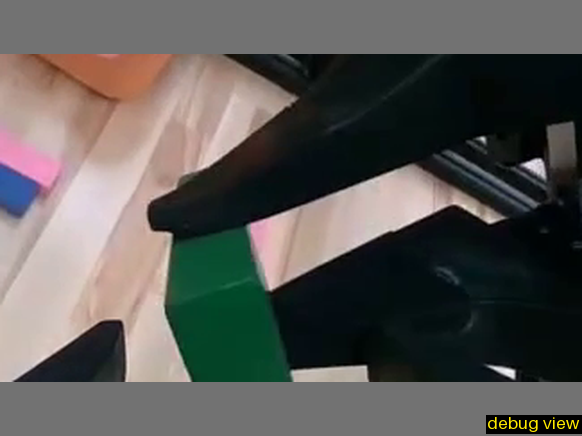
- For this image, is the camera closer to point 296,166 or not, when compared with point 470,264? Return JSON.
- {"estimate": true}
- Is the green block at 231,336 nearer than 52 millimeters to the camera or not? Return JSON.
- {"estimate": false}
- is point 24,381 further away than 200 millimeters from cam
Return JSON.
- {"estimate": false}
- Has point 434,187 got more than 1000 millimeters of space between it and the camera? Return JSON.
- {"estimate": false}
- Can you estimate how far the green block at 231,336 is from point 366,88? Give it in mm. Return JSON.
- {"estimate_mm": 49}
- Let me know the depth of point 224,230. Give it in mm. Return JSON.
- {"estimate_mm": 103}
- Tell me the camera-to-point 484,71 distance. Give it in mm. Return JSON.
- {"estimate_mm": 95}
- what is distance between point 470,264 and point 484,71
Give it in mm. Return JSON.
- {"estimate_mm": 45}
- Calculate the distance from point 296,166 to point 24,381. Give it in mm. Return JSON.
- {"estimate_mm": 55}
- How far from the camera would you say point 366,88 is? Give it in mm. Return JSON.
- {"estimate_mm": 105}
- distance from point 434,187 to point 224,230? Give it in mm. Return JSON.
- {"estimate_mm": 574}
